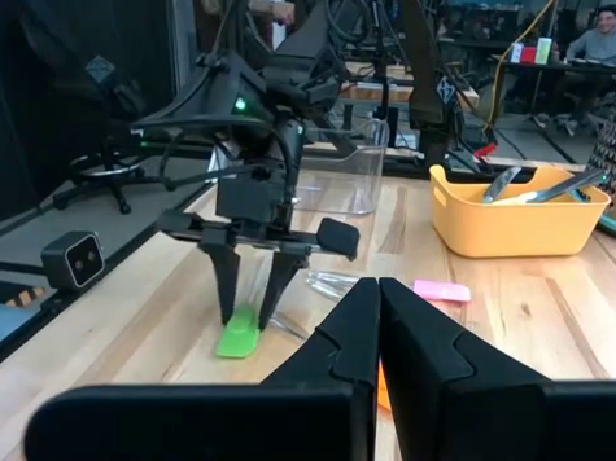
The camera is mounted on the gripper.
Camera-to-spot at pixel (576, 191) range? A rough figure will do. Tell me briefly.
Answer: 52 cm.
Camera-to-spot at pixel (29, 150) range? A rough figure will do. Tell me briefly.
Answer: 269 cm.
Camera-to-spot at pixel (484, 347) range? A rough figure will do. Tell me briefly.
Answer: 7 cm.
